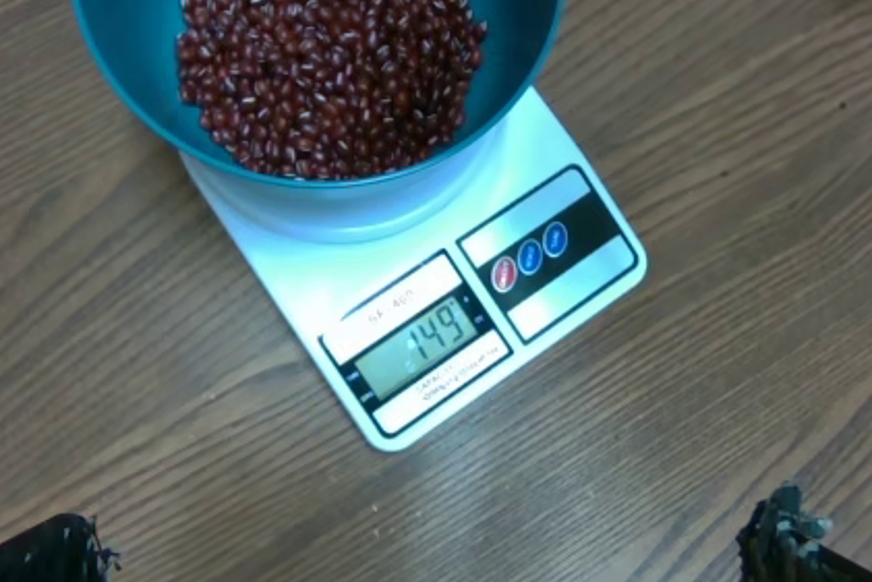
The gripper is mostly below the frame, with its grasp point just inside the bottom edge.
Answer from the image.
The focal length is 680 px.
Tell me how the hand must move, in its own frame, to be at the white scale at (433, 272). 0.2cm to the right / 3.9cm down / 20.1cm forward
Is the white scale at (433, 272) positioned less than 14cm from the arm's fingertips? no
